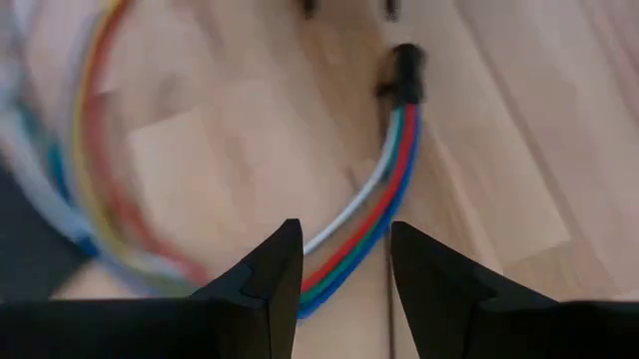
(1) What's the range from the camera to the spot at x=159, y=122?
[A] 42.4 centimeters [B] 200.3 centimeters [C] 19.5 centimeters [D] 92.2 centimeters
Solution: C
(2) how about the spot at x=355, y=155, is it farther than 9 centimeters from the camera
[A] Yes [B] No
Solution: A
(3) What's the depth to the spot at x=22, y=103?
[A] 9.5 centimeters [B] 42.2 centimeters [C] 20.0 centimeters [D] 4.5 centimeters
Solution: C
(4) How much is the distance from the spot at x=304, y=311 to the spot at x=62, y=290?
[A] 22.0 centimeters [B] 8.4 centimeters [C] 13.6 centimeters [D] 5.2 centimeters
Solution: C
